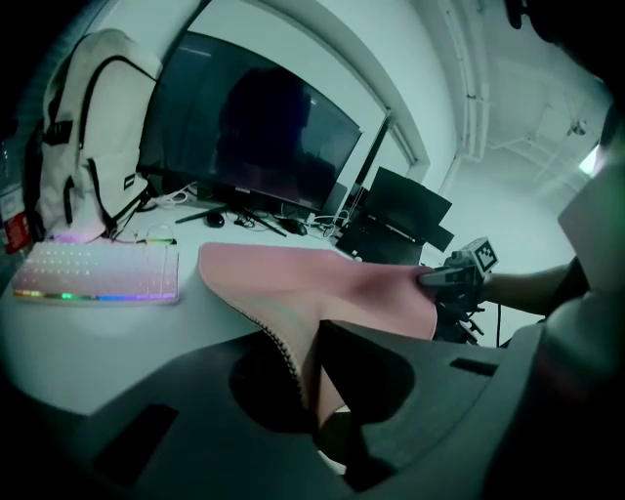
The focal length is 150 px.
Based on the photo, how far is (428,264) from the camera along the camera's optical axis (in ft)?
4.069

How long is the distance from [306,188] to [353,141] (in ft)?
0.821

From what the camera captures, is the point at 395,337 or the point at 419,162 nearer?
the point at 395,337

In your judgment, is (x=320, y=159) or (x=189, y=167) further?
(x=320, y=159)

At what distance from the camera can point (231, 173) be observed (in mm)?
351

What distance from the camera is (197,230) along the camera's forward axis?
316 millimetres

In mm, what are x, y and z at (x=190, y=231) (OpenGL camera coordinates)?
(-300, 41, -300)

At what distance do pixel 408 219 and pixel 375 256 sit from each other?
254 millimetres

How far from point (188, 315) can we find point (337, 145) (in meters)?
0.587

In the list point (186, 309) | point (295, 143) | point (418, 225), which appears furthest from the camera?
point (418, 225)

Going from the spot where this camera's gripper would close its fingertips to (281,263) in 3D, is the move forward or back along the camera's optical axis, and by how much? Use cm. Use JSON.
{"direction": "forward", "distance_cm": 24.1}

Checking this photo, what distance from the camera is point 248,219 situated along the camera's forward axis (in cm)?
48.7

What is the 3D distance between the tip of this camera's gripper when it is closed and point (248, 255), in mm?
263

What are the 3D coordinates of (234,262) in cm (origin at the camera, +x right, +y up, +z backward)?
(-16.0, -2.8, -27.9)

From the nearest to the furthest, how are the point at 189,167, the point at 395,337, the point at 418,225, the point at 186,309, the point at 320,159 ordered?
the point at 395,337 → the point at 186,309 → the point at 189,167 → the point at 320,159 → the point at 418,225

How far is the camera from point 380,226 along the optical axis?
68.6 centimetres

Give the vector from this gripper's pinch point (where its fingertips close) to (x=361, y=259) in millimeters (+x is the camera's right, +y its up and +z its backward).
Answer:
(189, 10, -474)

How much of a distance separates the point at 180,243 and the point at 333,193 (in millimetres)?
690

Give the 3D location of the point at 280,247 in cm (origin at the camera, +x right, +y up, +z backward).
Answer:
(-9.4, 0.3, -41.7)

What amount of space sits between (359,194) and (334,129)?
94.4 centimetres

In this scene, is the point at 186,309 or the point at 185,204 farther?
the point at 185,204

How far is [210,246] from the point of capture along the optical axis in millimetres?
285

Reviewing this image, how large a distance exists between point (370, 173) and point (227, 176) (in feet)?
3.901

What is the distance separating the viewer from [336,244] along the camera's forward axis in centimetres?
61.9

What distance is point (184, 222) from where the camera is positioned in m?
0.316

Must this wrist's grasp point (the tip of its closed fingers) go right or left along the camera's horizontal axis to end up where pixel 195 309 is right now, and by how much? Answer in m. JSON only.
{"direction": "left", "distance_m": 0.172}

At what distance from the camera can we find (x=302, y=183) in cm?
47.7
